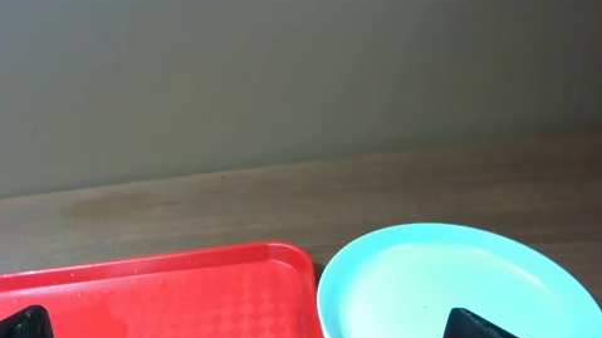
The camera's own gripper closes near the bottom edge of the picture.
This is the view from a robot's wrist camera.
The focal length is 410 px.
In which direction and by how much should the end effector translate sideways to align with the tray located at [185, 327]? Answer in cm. left: 5.6
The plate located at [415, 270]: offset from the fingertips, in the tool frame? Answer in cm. right: 14.4, down: 15.0 and forward: 21.7
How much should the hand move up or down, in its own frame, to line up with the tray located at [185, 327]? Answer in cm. down: 19.5
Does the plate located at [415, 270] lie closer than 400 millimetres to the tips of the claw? yes
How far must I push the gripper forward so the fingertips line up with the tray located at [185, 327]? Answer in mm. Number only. 196
